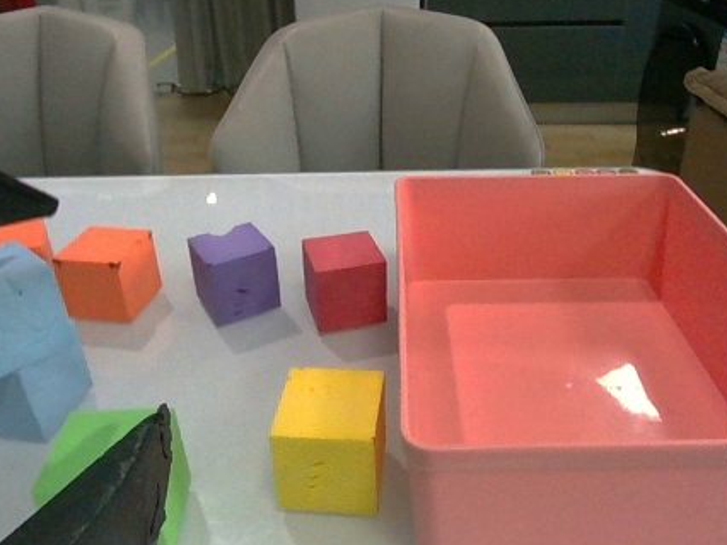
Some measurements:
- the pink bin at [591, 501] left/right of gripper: Right.
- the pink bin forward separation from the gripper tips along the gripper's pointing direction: 15 centimetres.
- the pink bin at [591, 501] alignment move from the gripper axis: 10 centimetres right, then 19 centimetres down.
